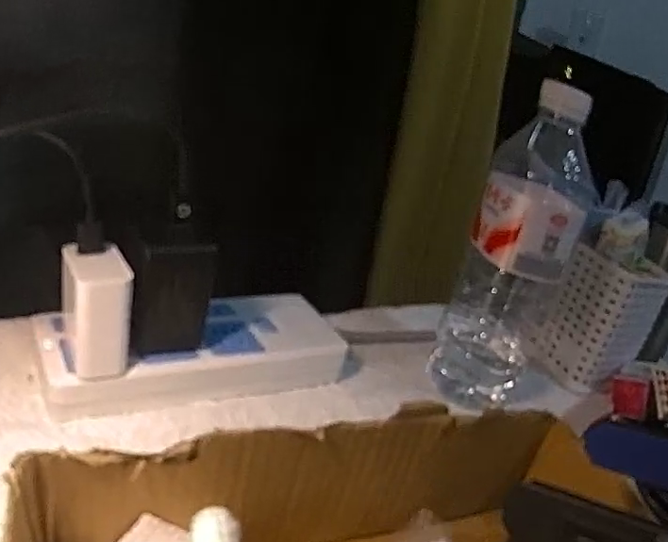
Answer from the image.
<question>Which of point (459, 434) and the cardboard box at (290, 467) is at the front, depth-wise?</question>
<answer>The cardboard box at (290, 467), it seems.</answer>
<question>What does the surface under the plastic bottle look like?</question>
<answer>The bottle stands on a flat, whitish surface.</answer>
<question>What is the distance between the cardboard box at (290, 467) and point (5, 451), measured point to point, in centimeters? Roughly is fine.</question>
<answer>About 15 cm apart.</answer>
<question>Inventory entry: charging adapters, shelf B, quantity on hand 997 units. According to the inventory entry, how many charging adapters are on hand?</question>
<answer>997 units</answer>
<question>Work out how far point (326, 7) is from the camera's viewpoint. Use centimeters. Roughly is fine.</question>
<answer>I'd estimate 87 cm.</answer>
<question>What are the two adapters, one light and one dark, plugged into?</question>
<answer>A power strip</answer>
<question>Estimate depth: point (550, 442). Use centimeters. Roughly is fine.</question>
<answer>Looks like 29 cm.</answer>
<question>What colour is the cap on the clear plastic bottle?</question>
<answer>The bottle's cap is white.</answer>
